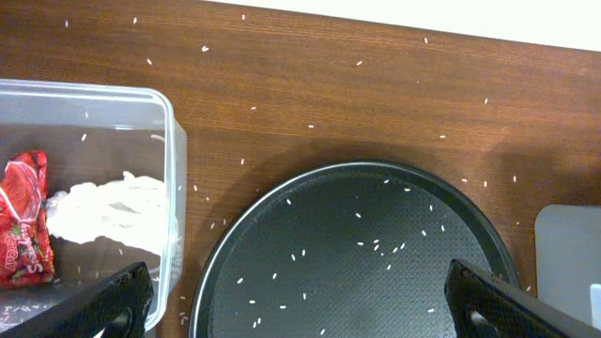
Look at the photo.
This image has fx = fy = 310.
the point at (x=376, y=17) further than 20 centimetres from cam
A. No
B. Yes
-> B.
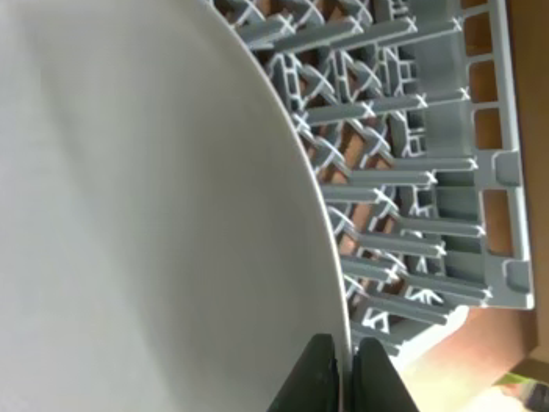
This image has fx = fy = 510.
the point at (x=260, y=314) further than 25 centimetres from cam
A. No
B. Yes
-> A.
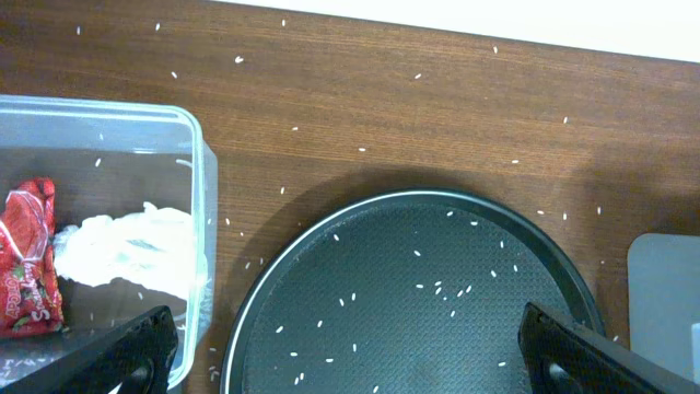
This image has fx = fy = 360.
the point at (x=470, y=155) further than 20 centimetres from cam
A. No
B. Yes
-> B.
